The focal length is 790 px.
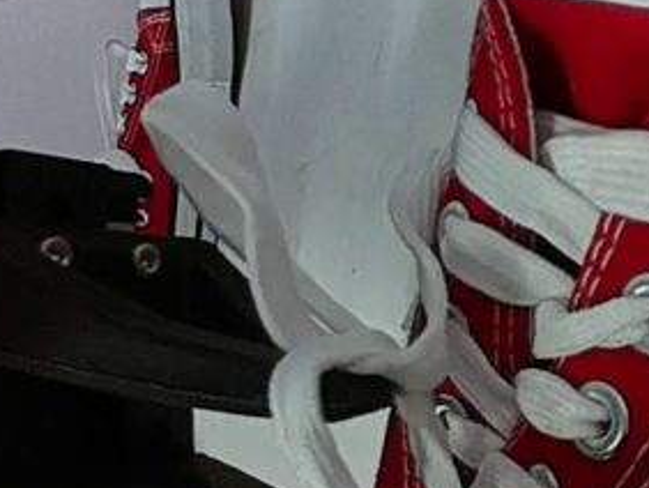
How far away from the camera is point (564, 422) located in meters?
0.096

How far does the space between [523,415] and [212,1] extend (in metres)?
0.285

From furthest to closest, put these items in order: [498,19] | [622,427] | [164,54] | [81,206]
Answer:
[164,54]
[81,206]
[498,19]
[622,427]

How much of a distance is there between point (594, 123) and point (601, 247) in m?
0.019

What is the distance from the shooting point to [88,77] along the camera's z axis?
23.84 inches

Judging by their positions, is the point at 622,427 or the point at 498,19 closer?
the point at 622,427

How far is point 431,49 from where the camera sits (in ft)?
0.697

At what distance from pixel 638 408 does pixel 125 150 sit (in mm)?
314

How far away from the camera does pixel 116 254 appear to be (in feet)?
0.498

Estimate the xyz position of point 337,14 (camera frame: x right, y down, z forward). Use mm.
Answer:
(3, -80, 269)

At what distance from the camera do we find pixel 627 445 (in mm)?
90

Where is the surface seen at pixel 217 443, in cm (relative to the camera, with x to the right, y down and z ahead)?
(-5.8, 10.4, 40.7)

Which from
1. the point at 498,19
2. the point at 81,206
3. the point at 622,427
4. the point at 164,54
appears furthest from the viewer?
the point at 164,54

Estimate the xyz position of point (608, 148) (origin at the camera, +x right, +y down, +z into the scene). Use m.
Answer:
(0.034, -0.011, 0.090)

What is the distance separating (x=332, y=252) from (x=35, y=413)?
0.147 metres

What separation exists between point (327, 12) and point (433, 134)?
3.45 inches

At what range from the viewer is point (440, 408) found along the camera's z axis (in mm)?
117

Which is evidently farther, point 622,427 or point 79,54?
point 79,54

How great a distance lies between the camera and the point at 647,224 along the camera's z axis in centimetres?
8.9

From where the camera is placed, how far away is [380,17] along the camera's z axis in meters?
0.240

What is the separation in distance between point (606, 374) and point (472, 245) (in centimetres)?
3.1

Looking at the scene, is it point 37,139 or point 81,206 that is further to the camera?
point 37,139

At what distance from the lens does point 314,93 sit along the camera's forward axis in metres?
0.289
